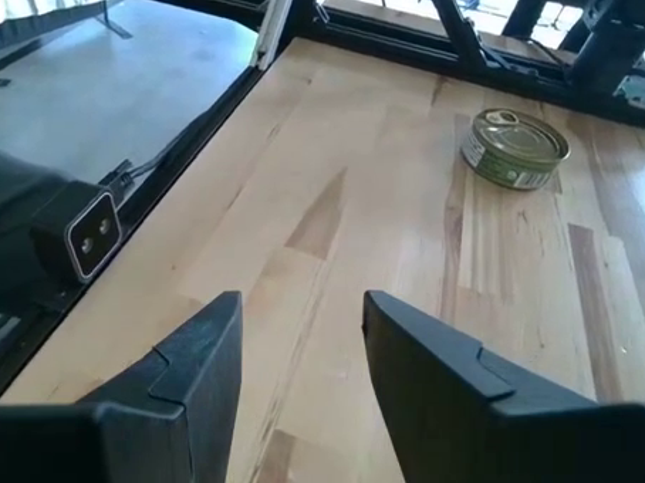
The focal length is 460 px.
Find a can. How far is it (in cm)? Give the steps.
Position in the image: (515, 149)
Opposite edges: (470, 129), (554, 168)
Size in the image = sqrt((554 - 470)^2 + (168 - 129)^2) = 93 px
Physical size: about 7.8 cm
Distance = focal length * physical size / size in the image = 460 * 7.8 / 93 = 38.6 cm
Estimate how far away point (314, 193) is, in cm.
37.8
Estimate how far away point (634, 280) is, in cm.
35.0
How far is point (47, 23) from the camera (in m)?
2.23
